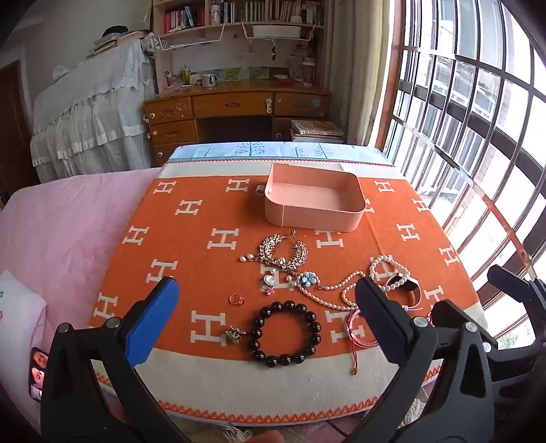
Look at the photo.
Input: What's the depth of the point at (225, 333) in this frame?
Output: 22.6cm
Input: Pick the farther one: the point at (293, 232) or the point at (112, 215).
Output: the point at (112, 215)
Input: Say how far the point at (174, 216) is from the point at (225, 333).
Output: 24.3cm
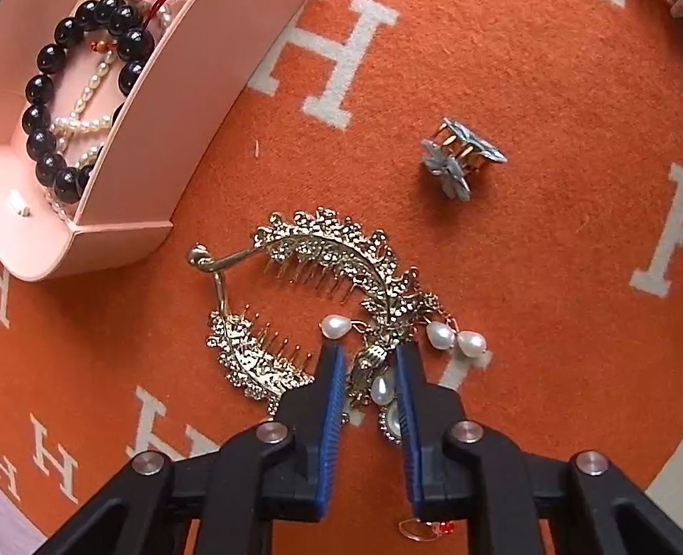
Input: What's the depth of the point at (90, 400) in this frame?
Output: 16.8cm
Input: Pick the farther one: the point at (93, 115) or the point at (510, 463).
Output: the point at (93, 115)
Input: Say how far the point at (510, 463) is from the point at (40, 366).
Output: 22.3cm
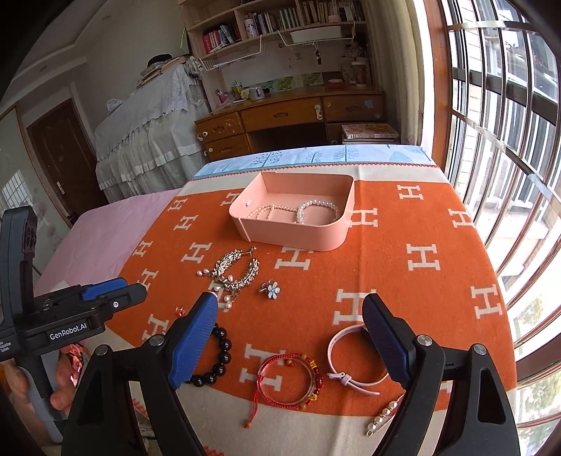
Input: What's the depth of the point at (265, 219) in this frame?
Output: 36.3cm
Input: Pick the farther one: the point at (437, 184) or the point at (435, 114).
Output: the point at (435, 114)
Input: Say how far the point at (134, 160) is from the point at (404, 249).
Output: 193.8cm
